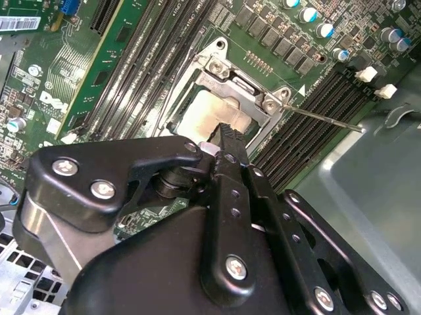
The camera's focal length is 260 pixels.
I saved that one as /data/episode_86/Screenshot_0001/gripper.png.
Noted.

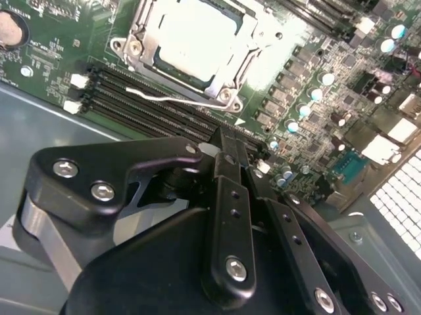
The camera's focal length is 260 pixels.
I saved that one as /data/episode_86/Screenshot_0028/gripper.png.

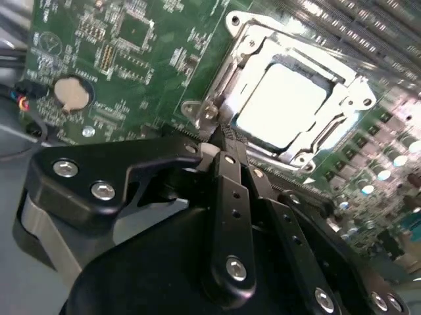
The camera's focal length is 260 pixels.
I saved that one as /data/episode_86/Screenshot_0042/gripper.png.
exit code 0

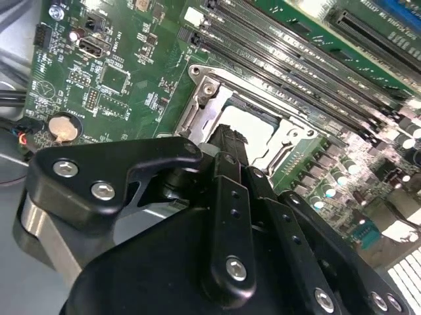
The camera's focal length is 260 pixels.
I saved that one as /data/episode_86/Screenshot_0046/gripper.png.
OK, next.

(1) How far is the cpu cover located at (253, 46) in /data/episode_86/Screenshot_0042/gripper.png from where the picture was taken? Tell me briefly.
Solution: It's 137 mm away.
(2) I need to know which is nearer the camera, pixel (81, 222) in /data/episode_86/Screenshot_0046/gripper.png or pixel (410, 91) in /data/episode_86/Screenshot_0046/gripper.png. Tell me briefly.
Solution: Pixel (81, 222) in /data/episode_86/Screenshot_0046/gripper.png sits closer.
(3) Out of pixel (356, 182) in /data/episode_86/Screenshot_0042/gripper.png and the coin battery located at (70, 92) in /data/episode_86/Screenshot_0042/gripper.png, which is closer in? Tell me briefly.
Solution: It's the coin battery located at (70, 92) in /data/episode_86/Screenshot_0042/gripper.png.
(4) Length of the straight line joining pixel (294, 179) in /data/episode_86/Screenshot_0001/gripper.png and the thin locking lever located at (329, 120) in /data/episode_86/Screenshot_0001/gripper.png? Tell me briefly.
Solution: About 57 mm, straight-line.
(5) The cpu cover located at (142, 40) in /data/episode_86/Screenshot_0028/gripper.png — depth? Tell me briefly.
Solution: It's about 169 mm away.
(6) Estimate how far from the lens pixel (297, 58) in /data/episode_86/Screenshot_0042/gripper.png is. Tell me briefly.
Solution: Depth: 142 mm.
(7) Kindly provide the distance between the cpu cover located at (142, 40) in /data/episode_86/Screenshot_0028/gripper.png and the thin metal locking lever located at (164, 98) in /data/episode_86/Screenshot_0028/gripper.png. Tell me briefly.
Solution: About 42 mm, straight-line.
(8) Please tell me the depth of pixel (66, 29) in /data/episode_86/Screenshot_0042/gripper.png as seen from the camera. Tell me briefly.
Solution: Approximately 140 mm.
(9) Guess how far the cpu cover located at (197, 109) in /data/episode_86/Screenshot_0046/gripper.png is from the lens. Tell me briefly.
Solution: I'd say 176 mm.
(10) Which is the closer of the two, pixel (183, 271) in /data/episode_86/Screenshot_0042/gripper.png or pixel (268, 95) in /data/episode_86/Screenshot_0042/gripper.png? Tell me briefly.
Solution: Pixel (183, 271) in /data/episode_86/Screenshot_0042/gripper.png is nearer the lens.
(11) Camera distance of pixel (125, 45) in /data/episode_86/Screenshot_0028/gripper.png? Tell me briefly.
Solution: That's 173 mm.
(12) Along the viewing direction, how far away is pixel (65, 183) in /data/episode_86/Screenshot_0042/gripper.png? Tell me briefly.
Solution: Roughly 66 mm.
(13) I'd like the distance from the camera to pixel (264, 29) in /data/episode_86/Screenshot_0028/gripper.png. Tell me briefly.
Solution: 170 mm or so.
